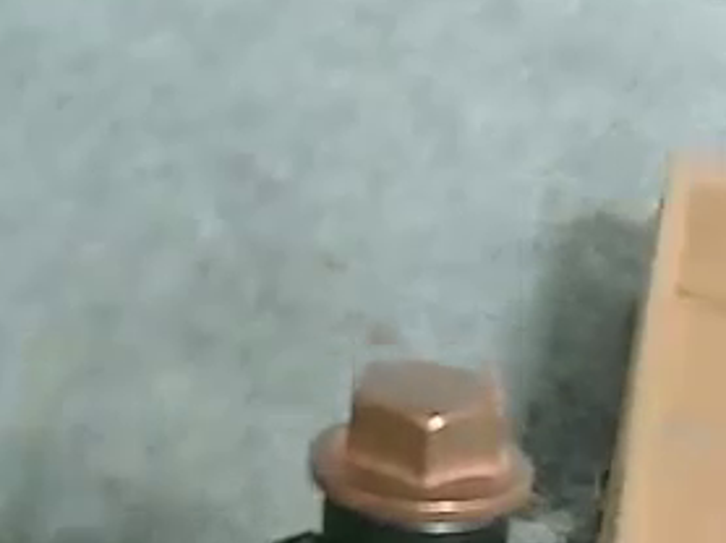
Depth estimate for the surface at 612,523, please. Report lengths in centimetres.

Maybe 23.4 cm.

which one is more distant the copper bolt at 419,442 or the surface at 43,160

The more distant is the surface at 43,160.

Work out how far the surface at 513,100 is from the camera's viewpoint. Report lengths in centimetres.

38.9 cm or so.

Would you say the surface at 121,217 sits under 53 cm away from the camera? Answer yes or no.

Yes.

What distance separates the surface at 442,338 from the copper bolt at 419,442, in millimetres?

approx 190 mm

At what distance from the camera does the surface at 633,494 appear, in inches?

It's 8.4 in away.

